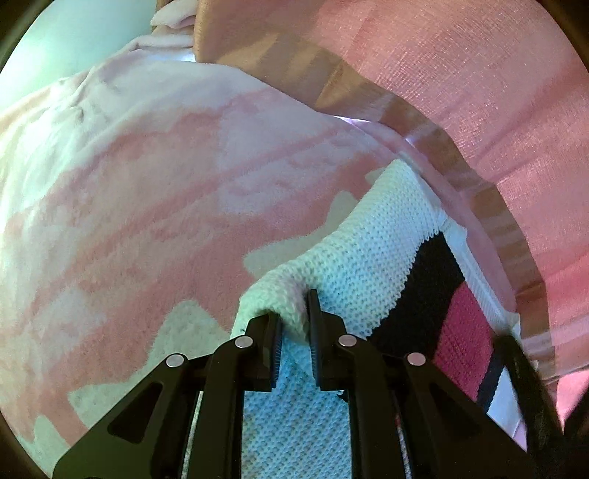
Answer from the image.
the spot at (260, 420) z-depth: 10.0 centimetres
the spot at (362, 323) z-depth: 12.8 centimetres
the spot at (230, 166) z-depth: 17.2 centimetres
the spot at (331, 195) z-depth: 19.6 centimetres
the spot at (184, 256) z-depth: 13.1 centimetres
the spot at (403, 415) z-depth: 5.2 centimetres
